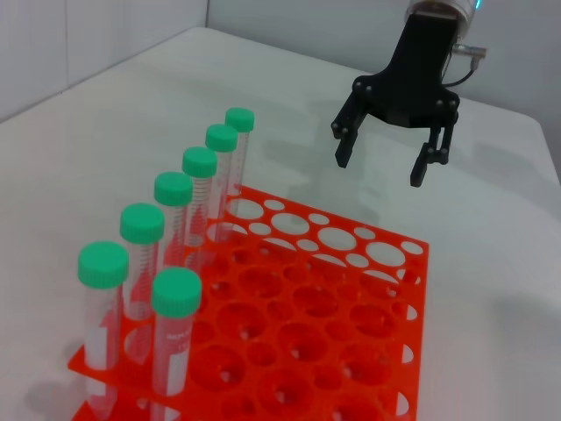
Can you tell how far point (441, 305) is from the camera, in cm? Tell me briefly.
From the lens, point (441, 305) is about 43.3 centimetres away.
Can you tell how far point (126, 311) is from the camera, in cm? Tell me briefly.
From the lens, point (126, 311) is about 28.7 centimetres away.
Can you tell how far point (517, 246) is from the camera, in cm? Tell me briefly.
From the lens, point (517, 246) is about 52.9 centimetres away.
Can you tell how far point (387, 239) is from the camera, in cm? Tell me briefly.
From the lens, point (387, 239) is about 39.9 centimetres away.
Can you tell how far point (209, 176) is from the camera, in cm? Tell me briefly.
From the lens, point (209, 176) is about 31.7 centimetres away.
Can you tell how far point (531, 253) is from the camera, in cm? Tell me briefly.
From the lens, point (531, 253) is about 52.3 centimetres away.
